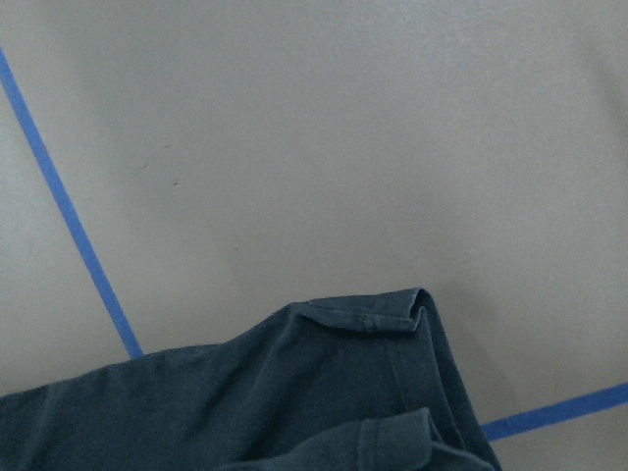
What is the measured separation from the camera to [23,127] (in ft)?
0.90

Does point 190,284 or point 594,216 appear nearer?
point 594,216

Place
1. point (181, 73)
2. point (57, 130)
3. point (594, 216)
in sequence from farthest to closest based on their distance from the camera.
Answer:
1. point (57, 130)
2. point (181, 73)
3. point (594, 216)

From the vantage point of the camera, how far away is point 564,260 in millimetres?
211

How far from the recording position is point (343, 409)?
23.4 centimetres

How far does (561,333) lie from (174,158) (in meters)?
0.22

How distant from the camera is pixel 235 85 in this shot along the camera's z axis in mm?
239

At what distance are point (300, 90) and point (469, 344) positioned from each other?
15.3 centimetres

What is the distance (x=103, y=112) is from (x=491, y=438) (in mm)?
274

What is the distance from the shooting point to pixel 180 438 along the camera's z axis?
0.26m

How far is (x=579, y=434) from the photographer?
219 mm

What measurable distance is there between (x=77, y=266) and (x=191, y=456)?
13.2 cm

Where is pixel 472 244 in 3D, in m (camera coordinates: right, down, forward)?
(0.076, 0.005, 0.219)

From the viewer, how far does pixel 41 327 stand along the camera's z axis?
11.33 inches

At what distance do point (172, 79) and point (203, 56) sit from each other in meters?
0.02

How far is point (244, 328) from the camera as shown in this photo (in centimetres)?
25.2

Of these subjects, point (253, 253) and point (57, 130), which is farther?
point (57, 130)

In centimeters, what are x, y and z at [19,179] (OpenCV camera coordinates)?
(-18.3, -3.4, 27.9)

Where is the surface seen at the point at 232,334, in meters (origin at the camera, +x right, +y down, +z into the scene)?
(-0.047, 0.056, 0.255)

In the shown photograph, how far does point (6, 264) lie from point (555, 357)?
0.32m

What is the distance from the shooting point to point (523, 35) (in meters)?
0.20

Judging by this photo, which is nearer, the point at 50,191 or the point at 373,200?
the point at 373,200

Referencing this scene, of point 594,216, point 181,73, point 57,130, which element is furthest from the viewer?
point 57,130
